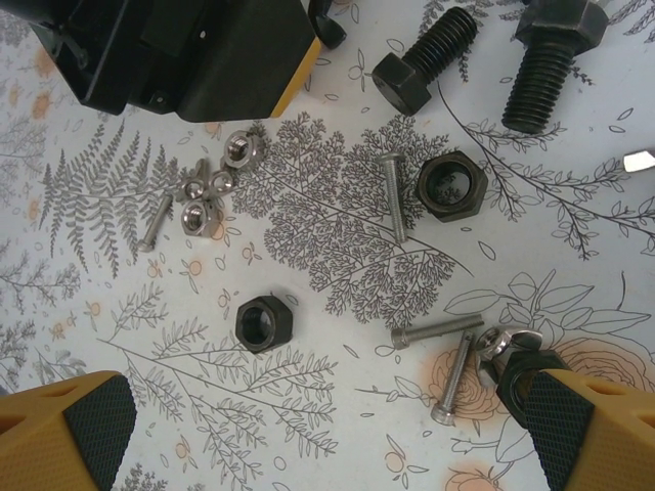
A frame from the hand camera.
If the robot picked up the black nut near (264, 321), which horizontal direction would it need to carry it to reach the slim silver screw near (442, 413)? Right
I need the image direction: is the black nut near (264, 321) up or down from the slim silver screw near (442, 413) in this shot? Up
